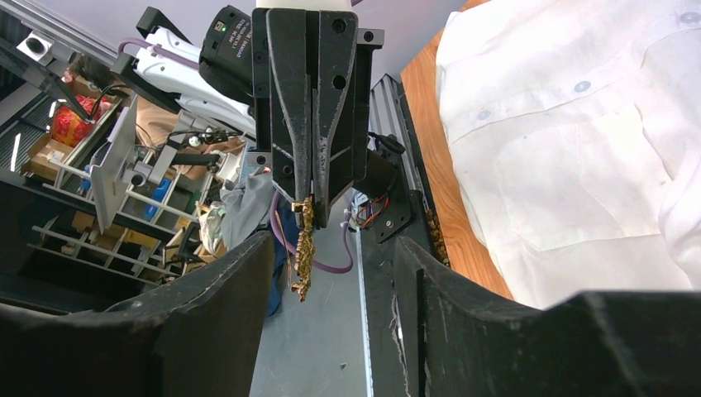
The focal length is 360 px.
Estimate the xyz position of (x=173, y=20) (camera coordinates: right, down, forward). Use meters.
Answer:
(-0.321, -0.326, 0.650)

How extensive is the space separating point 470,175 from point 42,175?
4.890m

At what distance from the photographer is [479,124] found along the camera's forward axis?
14.03 inches

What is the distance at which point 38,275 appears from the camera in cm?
389.9

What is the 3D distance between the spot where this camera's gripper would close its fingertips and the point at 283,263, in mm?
617

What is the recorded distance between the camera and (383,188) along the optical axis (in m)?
0.525

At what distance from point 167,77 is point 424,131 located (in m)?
0.358

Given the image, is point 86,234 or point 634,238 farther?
point 86,234

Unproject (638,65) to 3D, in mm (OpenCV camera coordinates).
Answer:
(237, -106, 285)

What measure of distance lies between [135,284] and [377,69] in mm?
4590

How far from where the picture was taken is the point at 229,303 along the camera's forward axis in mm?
93

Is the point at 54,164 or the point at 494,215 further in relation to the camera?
the point at 54,164

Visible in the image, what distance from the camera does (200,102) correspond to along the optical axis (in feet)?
1.510

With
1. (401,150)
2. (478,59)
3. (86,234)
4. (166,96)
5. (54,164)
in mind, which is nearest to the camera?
(478,59)

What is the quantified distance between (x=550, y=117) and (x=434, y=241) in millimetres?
195

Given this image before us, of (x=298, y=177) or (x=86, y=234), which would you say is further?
(x=86, y=234)

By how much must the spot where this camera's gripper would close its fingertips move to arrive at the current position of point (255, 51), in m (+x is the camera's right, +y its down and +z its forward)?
(-0.048, -0.104, 0.060)

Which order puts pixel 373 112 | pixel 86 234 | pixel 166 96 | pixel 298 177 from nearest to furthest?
pixel 298 177
pixel 166 96
pixel 373 112
pixel 86 234

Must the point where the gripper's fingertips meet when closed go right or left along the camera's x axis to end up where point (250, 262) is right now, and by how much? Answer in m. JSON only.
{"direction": "left", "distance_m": 0.025}

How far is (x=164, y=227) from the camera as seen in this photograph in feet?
13.730

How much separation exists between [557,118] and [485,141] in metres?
0.063

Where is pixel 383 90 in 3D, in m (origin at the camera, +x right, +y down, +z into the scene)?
(0.076, -0.217, 0.729)

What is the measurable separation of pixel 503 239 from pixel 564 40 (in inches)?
8.85

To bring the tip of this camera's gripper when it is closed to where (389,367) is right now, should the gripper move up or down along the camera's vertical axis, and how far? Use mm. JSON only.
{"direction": "down", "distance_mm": 171}

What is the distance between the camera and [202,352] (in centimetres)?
7.6

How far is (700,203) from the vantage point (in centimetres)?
16.0

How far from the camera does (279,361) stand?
0.587m
